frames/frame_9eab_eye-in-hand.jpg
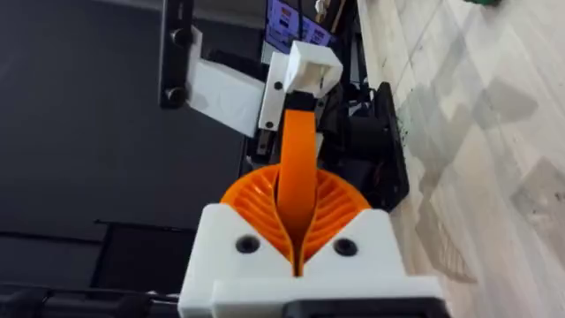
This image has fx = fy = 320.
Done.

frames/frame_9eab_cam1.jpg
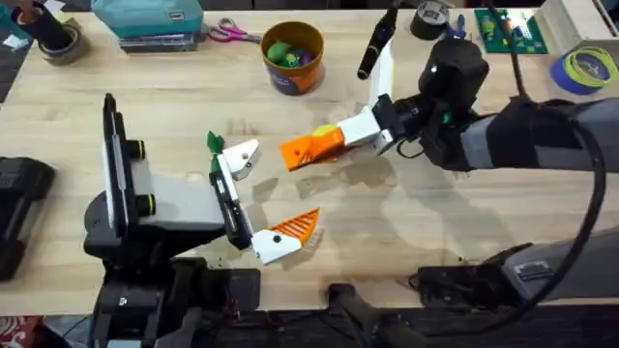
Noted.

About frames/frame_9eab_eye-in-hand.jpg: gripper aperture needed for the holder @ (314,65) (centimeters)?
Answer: around 4.5 centimetres
